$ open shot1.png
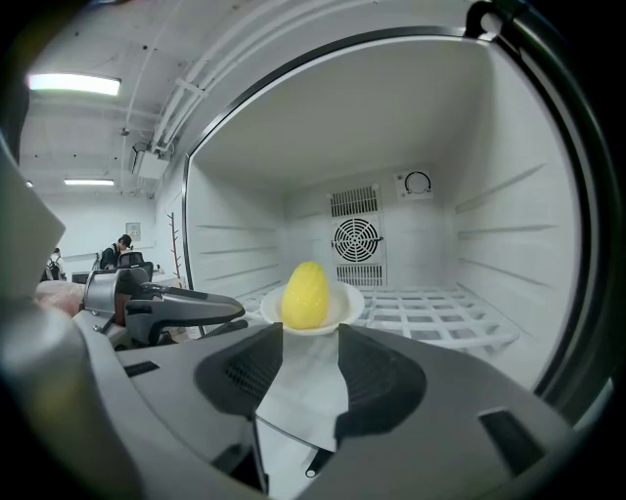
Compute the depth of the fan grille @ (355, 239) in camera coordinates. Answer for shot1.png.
10.6 in.
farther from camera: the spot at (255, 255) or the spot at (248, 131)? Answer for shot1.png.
The spot at (255, 255).
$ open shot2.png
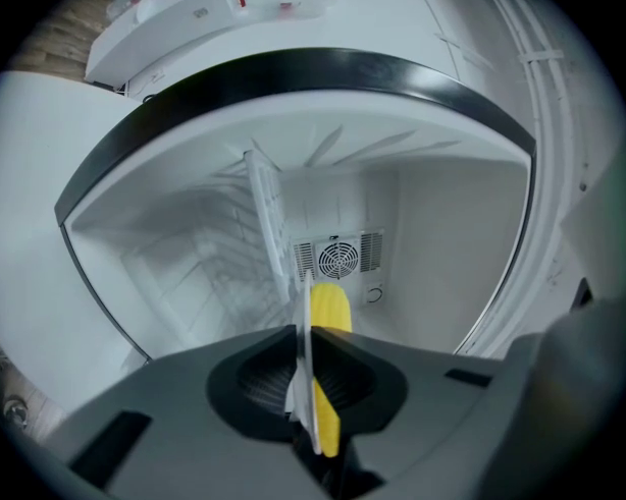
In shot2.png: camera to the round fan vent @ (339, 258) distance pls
12.1 in.
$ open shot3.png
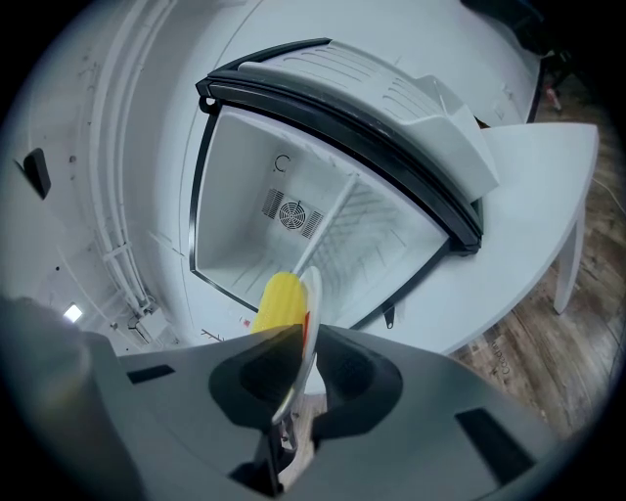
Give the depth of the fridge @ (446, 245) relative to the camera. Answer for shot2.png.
7.2 in.
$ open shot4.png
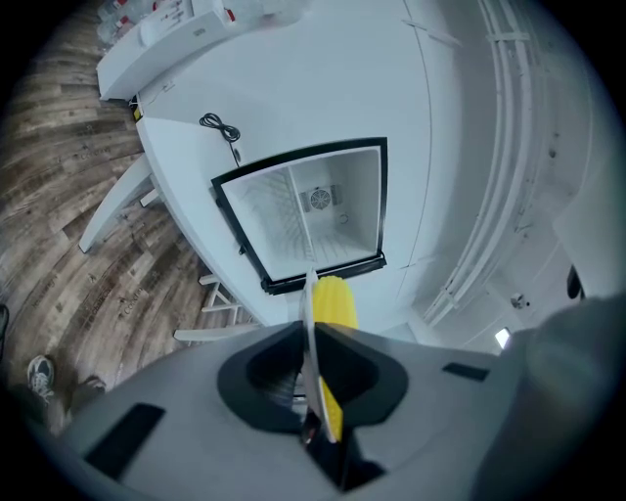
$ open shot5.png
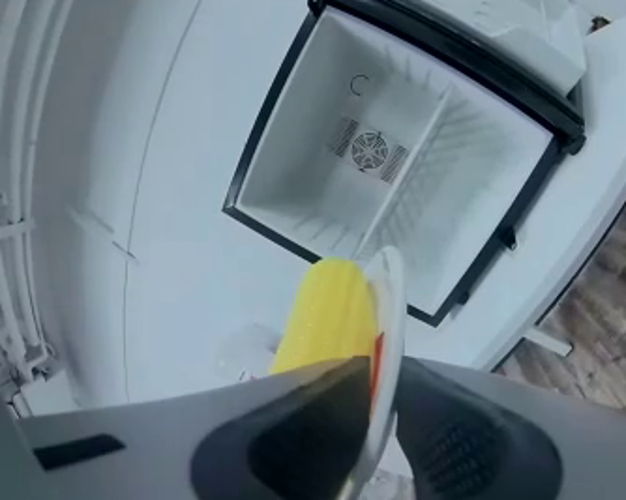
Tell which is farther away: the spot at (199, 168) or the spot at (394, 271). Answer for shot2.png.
The spot at (394, 271).
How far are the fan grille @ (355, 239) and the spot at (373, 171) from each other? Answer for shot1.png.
5.2 in.
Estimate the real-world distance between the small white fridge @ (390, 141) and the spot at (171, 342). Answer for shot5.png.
70.8 in.
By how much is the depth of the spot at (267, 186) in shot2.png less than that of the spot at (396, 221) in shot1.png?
5.0 in.
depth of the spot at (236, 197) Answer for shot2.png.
9.5 in.
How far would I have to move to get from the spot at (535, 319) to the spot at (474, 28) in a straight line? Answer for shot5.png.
17.0 in.
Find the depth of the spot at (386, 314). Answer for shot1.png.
5.8 in.
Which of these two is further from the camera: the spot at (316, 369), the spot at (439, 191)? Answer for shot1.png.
The spot at (316, 369).
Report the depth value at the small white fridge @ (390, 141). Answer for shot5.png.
23.0 in.
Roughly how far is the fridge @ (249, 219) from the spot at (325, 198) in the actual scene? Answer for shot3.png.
10.1 in.
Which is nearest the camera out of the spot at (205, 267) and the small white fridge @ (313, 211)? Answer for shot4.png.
The small white fridge @ (313, 211).
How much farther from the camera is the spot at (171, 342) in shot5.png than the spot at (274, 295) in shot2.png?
56.5 in.
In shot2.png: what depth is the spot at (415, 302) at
10.5 in.
